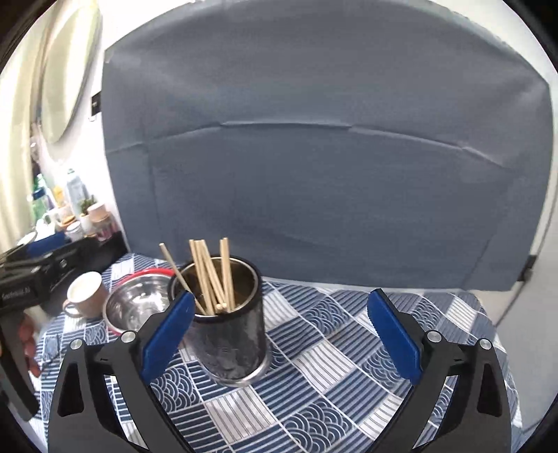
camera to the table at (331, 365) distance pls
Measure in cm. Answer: 27.6 centimetres
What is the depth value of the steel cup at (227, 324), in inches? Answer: 7.3 inches
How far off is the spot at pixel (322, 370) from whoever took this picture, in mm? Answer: 271 millimetres
